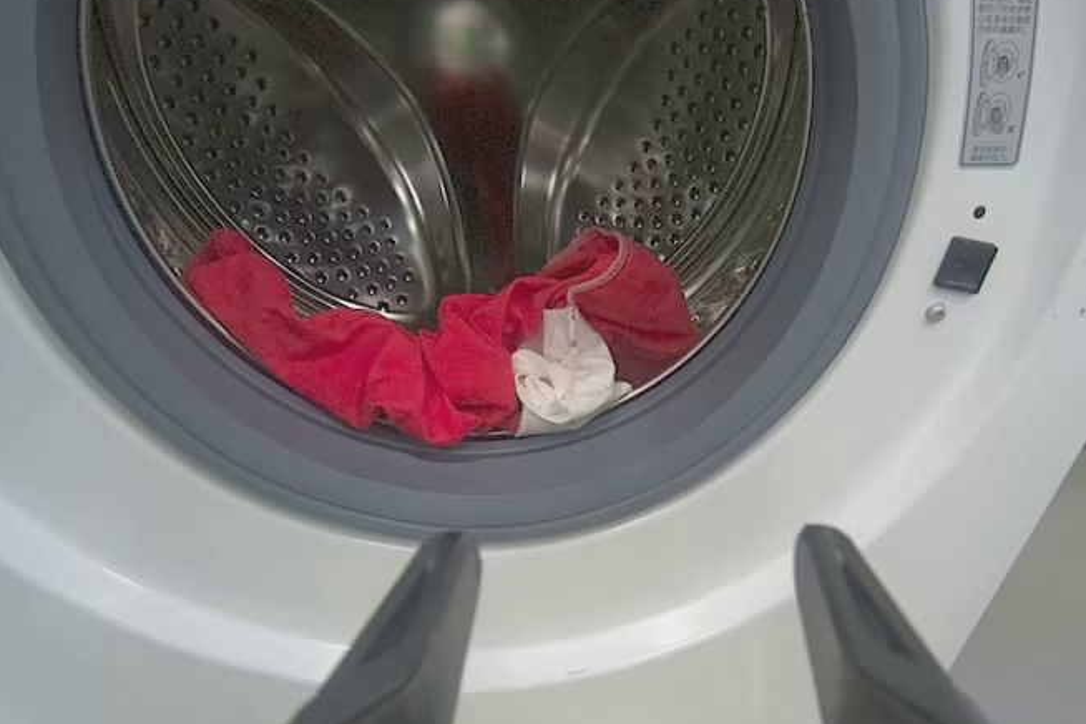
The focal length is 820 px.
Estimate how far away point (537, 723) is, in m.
0.40
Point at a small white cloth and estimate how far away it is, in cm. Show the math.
Pixel: (572, 384)
Endpoints: (517, 393), (605, 344)
Size in the image = sqrt((605 - 517)**2 + (393 - 344)**2) = 101 px
Actual size ~ 5.0 cm
Distance = focal length * actual size / size in the image = 820 * 5.0 / 101 = 40.6 cm
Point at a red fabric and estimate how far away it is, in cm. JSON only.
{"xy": [424, 379], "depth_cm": 37.9}
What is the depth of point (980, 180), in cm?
30.4
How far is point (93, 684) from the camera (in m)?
0.34
